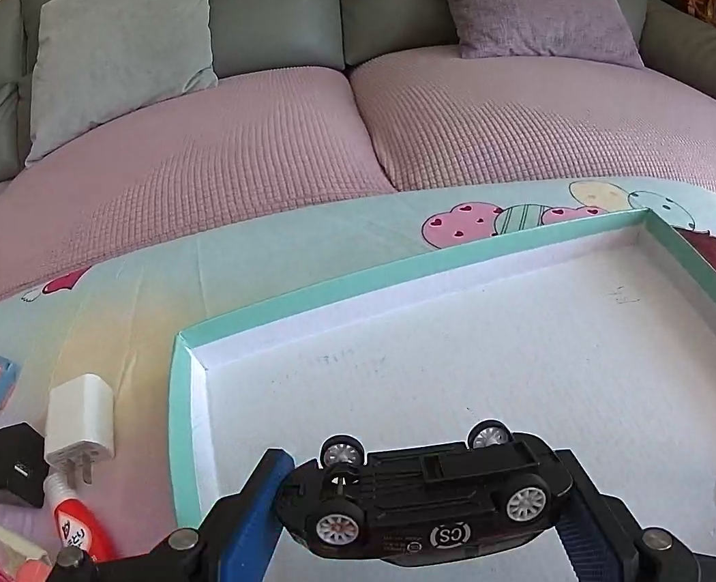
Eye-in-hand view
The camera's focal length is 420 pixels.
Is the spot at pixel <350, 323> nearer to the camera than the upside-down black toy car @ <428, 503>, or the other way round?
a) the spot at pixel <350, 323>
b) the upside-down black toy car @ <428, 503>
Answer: b
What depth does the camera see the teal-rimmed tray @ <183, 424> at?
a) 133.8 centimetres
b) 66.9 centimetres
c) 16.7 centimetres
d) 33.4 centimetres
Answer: c
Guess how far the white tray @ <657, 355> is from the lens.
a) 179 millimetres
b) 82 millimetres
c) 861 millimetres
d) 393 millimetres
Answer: a
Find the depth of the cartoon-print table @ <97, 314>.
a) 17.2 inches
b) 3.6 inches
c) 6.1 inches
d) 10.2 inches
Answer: d
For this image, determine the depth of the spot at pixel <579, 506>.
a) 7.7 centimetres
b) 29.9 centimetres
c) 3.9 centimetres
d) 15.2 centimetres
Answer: a
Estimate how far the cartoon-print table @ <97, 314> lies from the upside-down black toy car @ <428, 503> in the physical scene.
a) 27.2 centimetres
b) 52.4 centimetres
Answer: a
